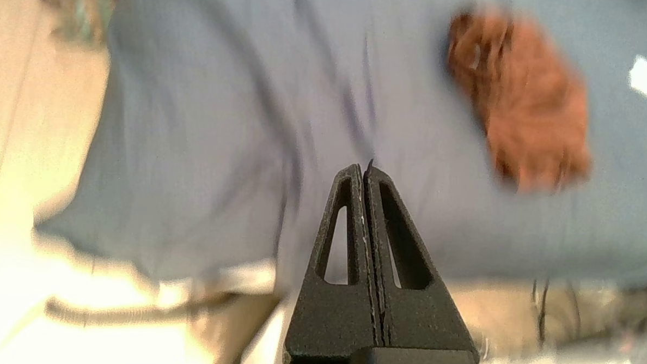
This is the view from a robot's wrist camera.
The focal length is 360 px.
<question>Of the two, the spot at pixel <380, 304> and the spot at pixel <206, 86>, which is closest to the camera?</question>
<answer>spot at pixel <380, 304></answer>
<question>From the camera's point of view, is the spot at pixel <626, 158> more than 100cm away? Return a boolean.</question>
<answer>False</answer>
<question>Tell me the distance from the camera to the spot at pixel <256, 248>. Report lengths in centimeters. Digits only.</question>
<answer>35.3</answer>
